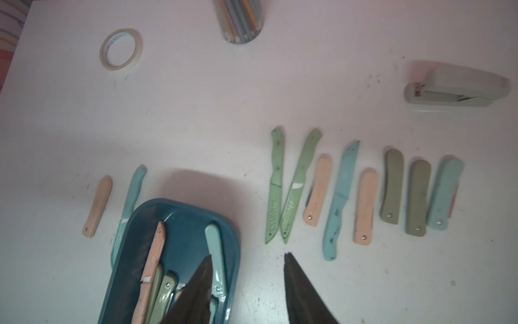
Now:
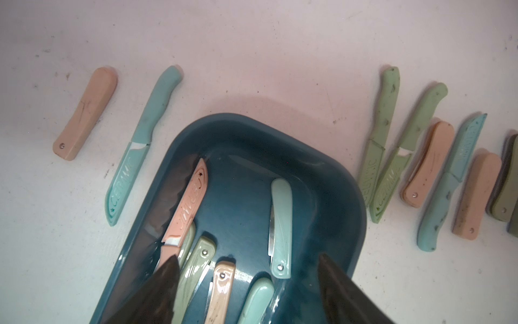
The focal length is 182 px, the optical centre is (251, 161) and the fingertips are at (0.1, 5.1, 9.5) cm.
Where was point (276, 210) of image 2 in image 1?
[210, 248]
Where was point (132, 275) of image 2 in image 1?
[125, 302]
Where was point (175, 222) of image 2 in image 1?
[147, 266]
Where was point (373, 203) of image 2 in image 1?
[281, 229]
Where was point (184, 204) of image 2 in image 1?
[151, 253]
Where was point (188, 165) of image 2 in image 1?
[152, 227]
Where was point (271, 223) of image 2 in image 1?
[207, 258]
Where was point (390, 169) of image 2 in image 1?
[289, 201]
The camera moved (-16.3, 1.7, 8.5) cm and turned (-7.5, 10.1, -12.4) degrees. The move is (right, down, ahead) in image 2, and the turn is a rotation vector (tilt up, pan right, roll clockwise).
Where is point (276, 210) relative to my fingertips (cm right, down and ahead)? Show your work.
Same point in image 1: (210, 248)
Lens distortion: small
With the camera's turn undone = (210, 248) rotated by (7.5, -10.1, 12.4) degrees = (162, 211)
Shift in x = 162 - 276 = -114 px
Pixels from centre = 162 - 251 = -89 px
Depth = (focal length · move right - pixels from centre · move ahead) / shift = (182 · (-16.3) - (-89) · 8.5) / (-114) = (-2966.6 - (-756.5)) / (-114) = -2210.1 / (-114) = 19.4 cm
Right of the camera ≈ 2.7 cm
Down from the camera ≈ 4.8 cm
Offset = (right, down, depth) - fingertips = (2.7, 4.8, 19.4) - (0.1, 5.1, 9.5) = (2.6, -0.3, 9.9) cm
Between the fingers? no
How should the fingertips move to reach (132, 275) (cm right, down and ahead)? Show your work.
Same point in image 1: (125, 302)
Lens distortion: small
With the camera's turn undone = (125, 302) rotated by (7.5, -10.1, 12.4) degrees = (56, 251)
Shift in x = 56 - 132 = -76 px
Pixels from centre = 56 - 251 = -195 px
Depth = (focal length · move right - pixels from centre · move ahead) / shift = (182 · (-16.3) - (-195) · 8.5) / (-76) = (-2966.6 - (-1657.5)) / (-76) = -1309.1 / (-76) = 17.2 cm
Right of the camera ≈ -11.3 cm
Down from the camera ≈ 10.0 cm
Offset = (right, down, depth) - fingertips = (-11.3, 10.0, 17.2) - (0.1, 5.1, 9.5) = (-11.4, 4.9, 7.7) cm
Between the fingers? no
